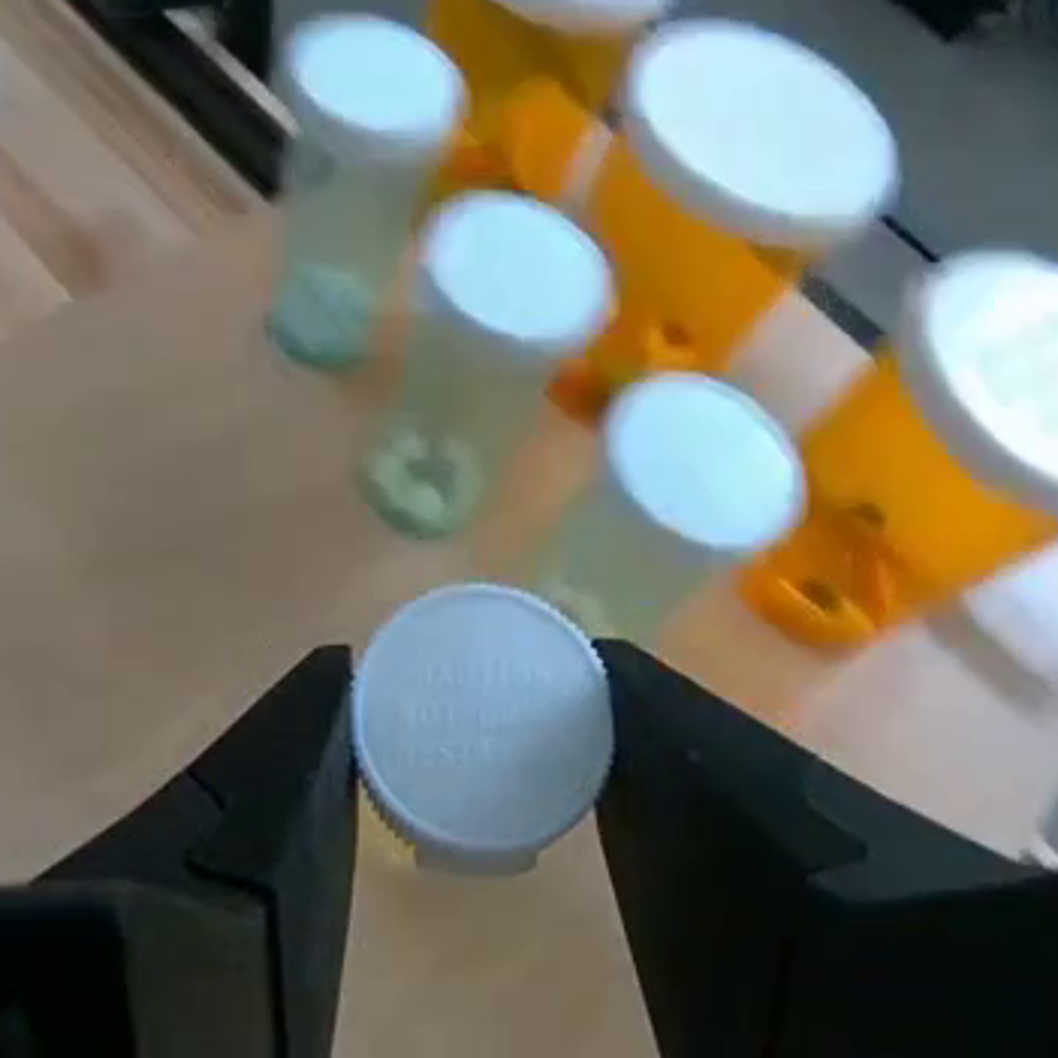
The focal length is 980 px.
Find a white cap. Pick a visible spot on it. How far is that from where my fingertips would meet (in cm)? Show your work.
Where the fingertips would meet: pixel (482, 683), depth ≈ 10.9 cm
White cap: pixel (480, 724), depth ≈ 9.3 cm
Forward = object depth − fingertip depth = 9.3 − 10.9 = -1.6 cm
Right of the fingertips ≈ -0.2 cm
Down from the fingertips ≈ 0.1 cm
Total distance = √(forward² + right² + down²) = √((-1.6)² + (-0.2)² + 0.1²) = 1.6 cm
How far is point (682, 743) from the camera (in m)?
0.078
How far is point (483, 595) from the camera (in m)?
0.098
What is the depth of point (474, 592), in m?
0.098
